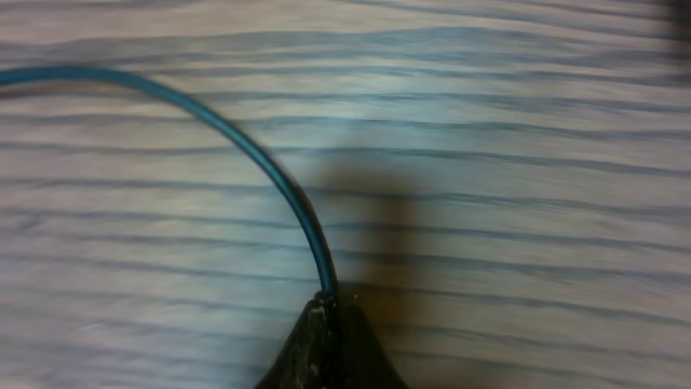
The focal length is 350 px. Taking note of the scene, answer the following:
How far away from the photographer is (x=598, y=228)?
96 mm

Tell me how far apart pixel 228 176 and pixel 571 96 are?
10.1cm

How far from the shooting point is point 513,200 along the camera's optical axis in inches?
3.85

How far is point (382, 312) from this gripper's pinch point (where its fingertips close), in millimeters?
12

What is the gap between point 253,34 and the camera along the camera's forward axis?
10.3cm

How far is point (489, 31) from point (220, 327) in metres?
0.12

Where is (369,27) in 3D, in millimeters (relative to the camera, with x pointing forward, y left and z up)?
(101, -8, 48)

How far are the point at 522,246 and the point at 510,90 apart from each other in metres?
0.04

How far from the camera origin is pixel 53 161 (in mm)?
105

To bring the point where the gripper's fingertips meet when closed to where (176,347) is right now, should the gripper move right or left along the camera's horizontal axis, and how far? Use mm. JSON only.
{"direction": "left", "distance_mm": 48}

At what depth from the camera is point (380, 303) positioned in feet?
0.32

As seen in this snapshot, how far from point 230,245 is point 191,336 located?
0.094 feet

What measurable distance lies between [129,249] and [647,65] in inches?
6.20

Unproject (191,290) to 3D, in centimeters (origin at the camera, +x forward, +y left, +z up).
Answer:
(10.1, 4.4, -2.8)

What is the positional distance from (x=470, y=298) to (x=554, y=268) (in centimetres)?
2.5

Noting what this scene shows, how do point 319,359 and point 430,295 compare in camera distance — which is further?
point 430,295

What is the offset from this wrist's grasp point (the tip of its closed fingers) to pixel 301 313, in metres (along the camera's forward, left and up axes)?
(0.003, 0.011, 0.001)

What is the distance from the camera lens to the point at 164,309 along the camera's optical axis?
0.333 ft

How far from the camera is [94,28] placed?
10.6cm

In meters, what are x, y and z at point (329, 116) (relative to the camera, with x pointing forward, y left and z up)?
(0.101, 0.004, 0.022)

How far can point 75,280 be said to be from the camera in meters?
0.10

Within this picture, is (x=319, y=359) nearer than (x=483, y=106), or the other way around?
(x=319, y=359)

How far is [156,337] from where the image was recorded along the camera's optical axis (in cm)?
10.1
